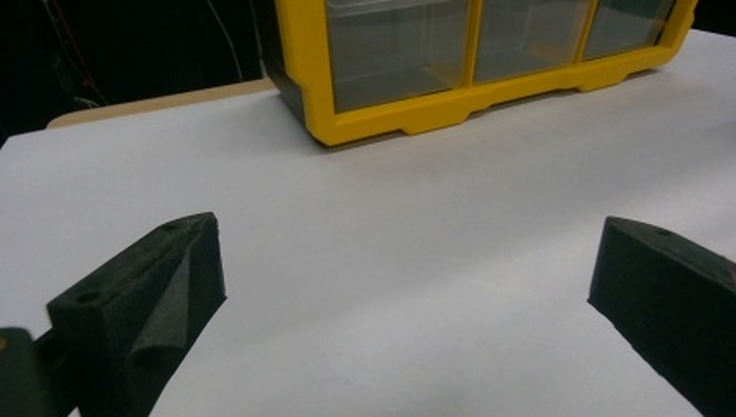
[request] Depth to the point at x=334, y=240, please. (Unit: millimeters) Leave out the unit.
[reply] 208
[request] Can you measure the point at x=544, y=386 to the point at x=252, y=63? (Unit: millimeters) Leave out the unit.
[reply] 1490
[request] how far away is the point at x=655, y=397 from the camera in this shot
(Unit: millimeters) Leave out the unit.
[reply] 136
